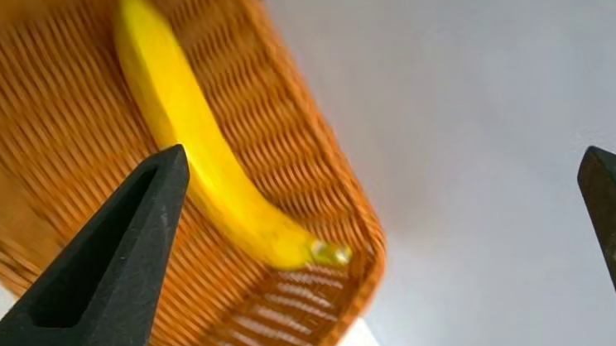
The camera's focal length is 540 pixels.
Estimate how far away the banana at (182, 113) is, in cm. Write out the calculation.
Actual span ≈ 19.9 cm
Endpoints: (115, 30), (304, 266)
Span in pixels = √((304 − 115)² + (266 − 30)²) = 302 px
Depth = focal length × actual span / span in pixels = 540 × 19.9 / 302 = 35.6 cm
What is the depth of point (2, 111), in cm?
29.9
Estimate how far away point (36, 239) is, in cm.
27.1
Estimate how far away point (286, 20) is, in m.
0.337
